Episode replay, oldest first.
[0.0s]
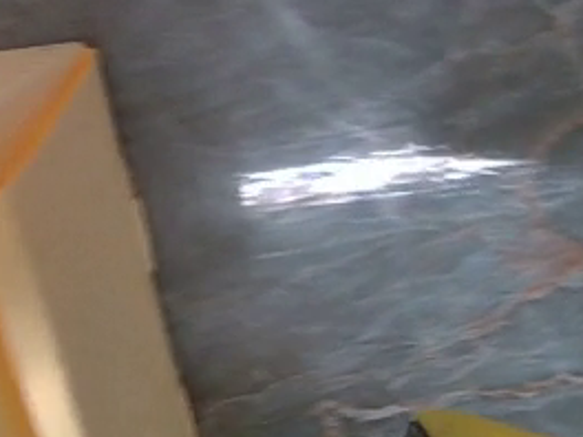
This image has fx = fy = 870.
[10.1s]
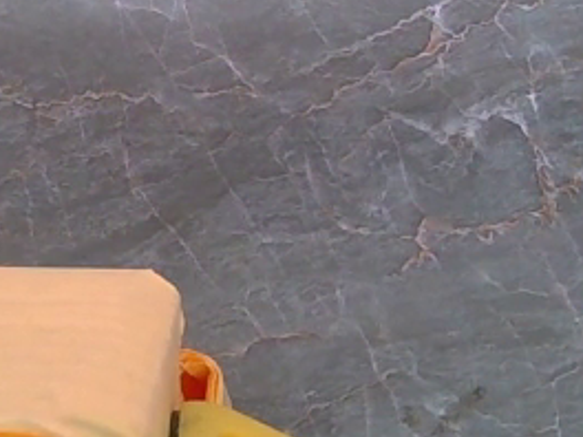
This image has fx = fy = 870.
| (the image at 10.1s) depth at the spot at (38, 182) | 211 millimetres. |
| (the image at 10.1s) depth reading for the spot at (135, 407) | 79 millimetres. |
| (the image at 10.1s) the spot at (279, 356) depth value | 202 millimetres. |
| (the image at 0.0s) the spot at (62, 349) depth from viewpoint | 103 millimetres. |
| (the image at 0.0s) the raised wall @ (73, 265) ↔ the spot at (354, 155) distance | 42 millimetres. |
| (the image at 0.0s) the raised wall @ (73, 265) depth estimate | 108 millimetres. |
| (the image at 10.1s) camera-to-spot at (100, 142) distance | 214 millimetres. |
